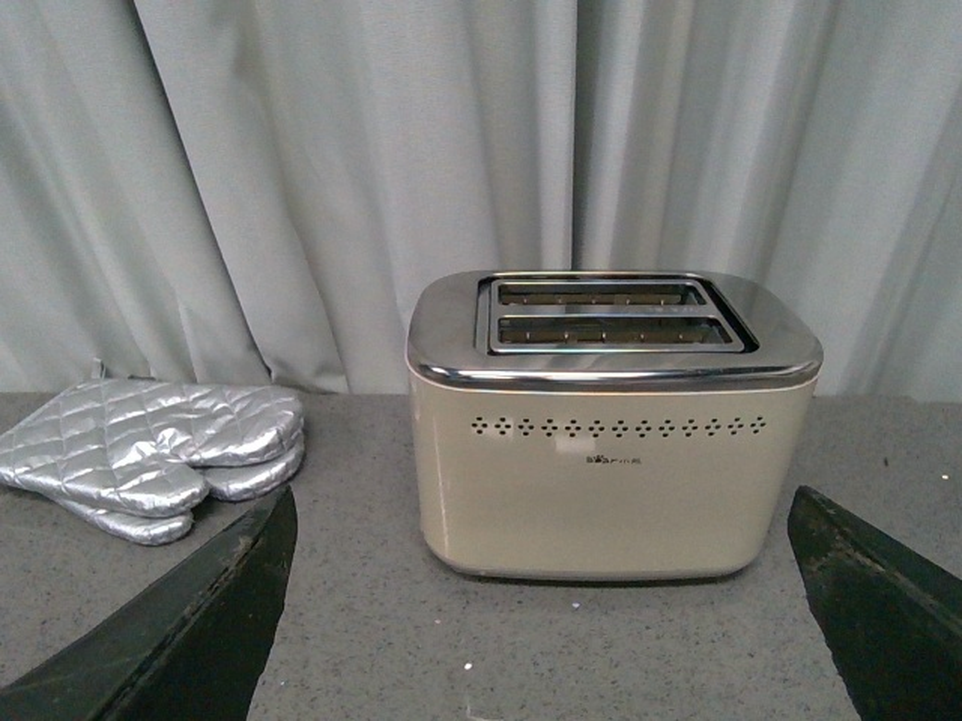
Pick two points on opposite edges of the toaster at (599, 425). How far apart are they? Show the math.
Real span: about 23.1 cm
Opposite edges: (414, 425), (801, 425)
Apparent span = 801 - 414 = 387 px
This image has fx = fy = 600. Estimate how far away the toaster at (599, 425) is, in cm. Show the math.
Depth = focal length * real span / apparent span = 600 * 23.1 / 387 = 35.8 cm
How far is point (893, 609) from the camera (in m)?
0.077
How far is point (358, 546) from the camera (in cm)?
45.6
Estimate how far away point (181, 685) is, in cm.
6.8
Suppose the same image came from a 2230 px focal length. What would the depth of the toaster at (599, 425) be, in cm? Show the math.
Depth = focal length * real span / apparent span = 2230 * 23.1 / 387 = 133.1 cm
